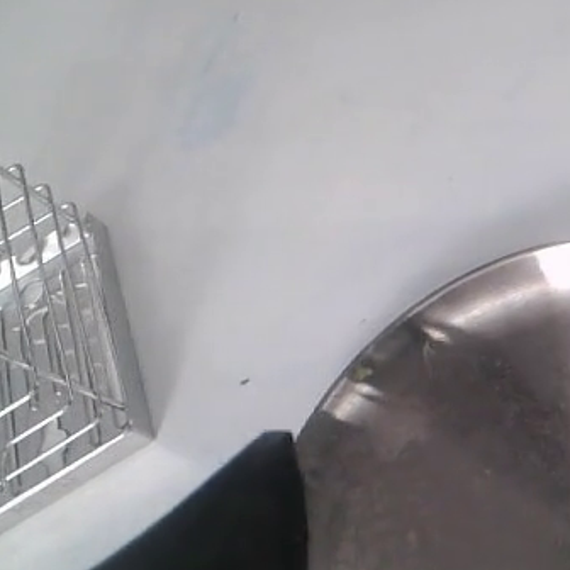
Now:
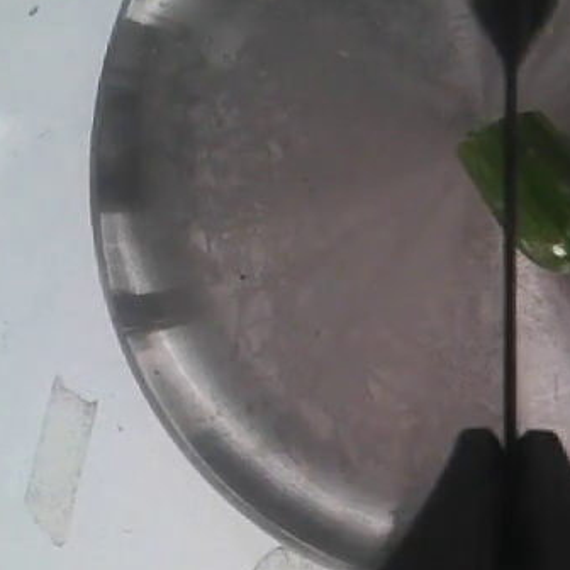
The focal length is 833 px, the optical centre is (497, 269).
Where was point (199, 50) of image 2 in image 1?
[370, 443]
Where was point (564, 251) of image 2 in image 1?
out of view
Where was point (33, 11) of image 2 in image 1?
[244, 381]
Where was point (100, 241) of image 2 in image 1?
out of view
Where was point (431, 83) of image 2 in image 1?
[554, 513]
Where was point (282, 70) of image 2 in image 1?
[432, 473]
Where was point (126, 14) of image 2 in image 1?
[323, 406]
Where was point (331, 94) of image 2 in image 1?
[469, 502]
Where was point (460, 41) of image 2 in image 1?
out of view
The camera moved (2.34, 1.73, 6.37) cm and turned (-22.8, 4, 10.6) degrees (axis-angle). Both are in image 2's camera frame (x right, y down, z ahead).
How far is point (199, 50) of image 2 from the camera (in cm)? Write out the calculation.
In image 1: (370, 443)
Lens distortion: small
Without the rotation = (370, 443) rotated by (22.8, -4, -10.6) degrees = (314, 135)
Disparity in x = 314 - 199 = 115 px
Pixels from centre = 314 - 497 = -183 px
Depth = (focal length * move right - pixels from centre * move ahead) / disparity = (833 * 2.34 - (-183) * 6.37) / 115 = (1949.22 - (-1165.71)) / 115 = 3114.93 / 115 = 27.1 cm
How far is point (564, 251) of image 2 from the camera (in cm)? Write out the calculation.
In image 1: out of view, so can't triangulate
Estimated depth: about 22.1 cm
